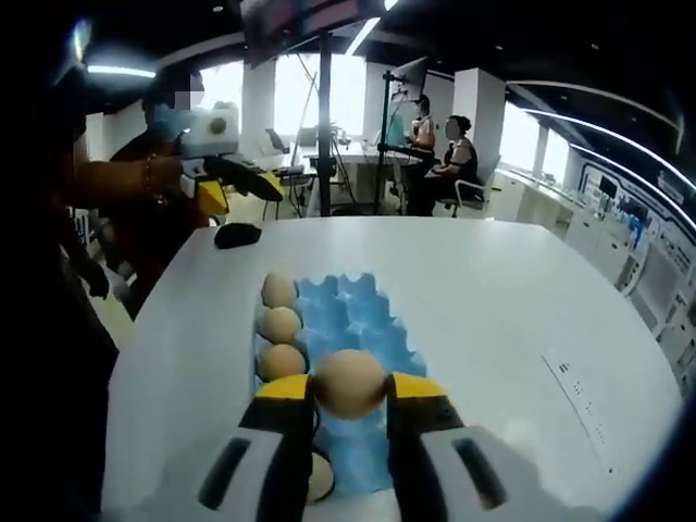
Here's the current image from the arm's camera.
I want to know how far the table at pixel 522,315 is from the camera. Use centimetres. about 27.9 cm
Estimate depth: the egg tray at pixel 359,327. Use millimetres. about 211 mm
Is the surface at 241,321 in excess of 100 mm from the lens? yes
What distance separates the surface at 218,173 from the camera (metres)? about 0.240 m
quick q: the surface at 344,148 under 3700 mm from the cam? yes
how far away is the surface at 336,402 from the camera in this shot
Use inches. about 3.8 in
